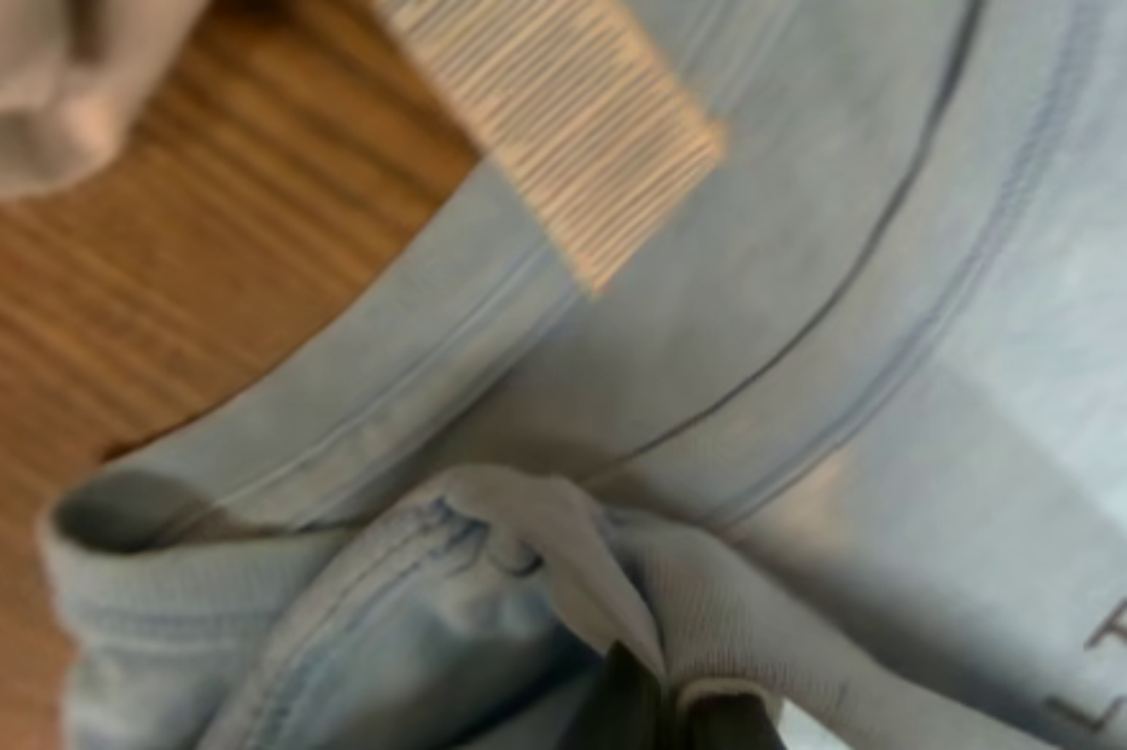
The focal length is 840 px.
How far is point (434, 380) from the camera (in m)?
0.125
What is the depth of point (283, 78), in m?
0.113
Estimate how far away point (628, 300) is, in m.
0.124
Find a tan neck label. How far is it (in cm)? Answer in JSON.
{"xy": [505, 14], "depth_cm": 11.3}
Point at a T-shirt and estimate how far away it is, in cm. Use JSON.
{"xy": [1036, 351], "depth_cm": 12.9}
